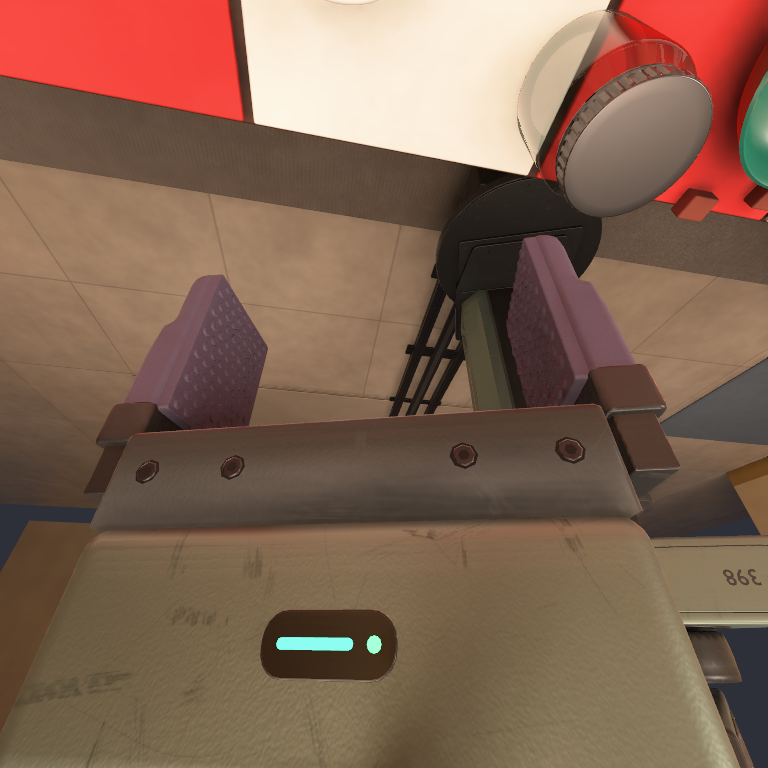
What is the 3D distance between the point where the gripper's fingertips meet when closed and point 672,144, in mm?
216

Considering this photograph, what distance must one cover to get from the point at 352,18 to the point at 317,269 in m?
1.113

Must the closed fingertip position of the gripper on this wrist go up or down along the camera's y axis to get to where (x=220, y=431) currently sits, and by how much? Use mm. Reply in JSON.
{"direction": "down", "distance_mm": 39}

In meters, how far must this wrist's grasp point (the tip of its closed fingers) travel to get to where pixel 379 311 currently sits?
1.389

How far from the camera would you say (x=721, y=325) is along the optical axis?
154.2 centimetres

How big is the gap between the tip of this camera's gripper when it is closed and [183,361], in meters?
0.064

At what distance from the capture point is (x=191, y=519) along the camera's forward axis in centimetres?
6.4

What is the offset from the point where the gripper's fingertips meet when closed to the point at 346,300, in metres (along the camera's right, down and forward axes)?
(-0.147, -0.306, 1.315)

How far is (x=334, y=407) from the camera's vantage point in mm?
2092

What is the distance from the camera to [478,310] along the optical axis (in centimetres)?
103.1

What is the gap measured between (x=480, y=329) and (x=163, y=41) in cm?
85.8

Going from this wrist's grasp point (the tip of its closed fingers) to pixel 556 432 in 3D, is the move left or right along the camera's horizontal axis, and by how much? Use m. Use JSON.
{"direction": "right", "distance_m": 0.034}

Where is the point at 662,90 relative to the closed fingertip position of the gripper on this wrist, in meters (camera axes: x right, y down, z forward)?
(0.148, -0.123, 0.058)

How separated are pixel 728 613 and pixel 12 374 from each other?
9.057 feet

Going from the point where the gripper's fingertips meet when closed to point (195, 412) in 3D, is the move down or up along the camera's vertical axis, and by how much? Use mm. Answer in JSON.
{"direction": "down", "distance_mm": 37}

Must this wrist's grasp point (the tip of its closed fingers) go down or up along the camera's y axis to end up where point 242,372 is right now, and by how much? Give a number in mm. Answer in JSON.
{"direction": "down", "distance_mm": 25}

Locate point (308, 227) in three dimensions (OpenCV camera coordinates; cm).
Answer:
(-24.9, -51.6, 118.6)

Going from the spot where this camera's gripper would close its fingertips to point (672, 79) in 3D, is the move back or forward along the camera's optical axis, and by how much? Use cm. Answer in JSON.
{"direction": "forward", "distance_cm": 5.5}

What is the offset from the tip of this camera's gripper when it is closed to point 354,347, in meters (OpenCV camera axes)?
(-0.134, -0.141, 1.549)

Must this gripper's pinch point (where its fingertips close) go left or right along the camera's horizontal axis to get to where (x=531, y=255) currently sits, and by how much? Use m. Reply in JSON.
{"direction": "right", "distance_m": 0.045}
